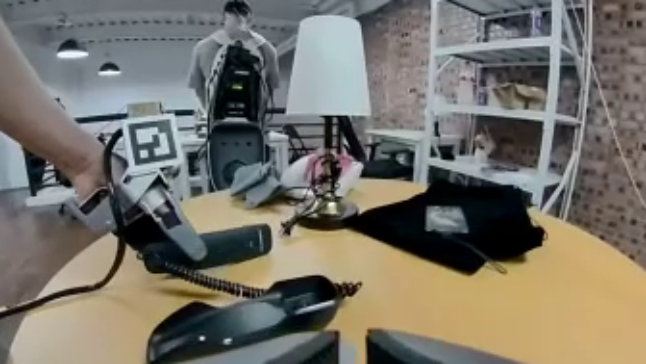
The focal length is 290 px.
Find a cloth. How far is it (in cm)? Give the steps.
Position in the image: (500, 232)
Endpoints: (353, 219), (544, 234)
Size in pixels = √((544 − 353)² + (234 − 219)²) = 192 px
True size ≈ 33.3 cm
Distance from the camera = focal length × true size ÷ size in pixels = 290 × 33.3 ÷ 192 = 50.3 cm
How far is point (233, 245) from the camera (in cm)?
38.9
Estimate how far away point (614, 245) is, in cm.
157.4
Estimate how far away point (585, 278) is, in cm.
37.0
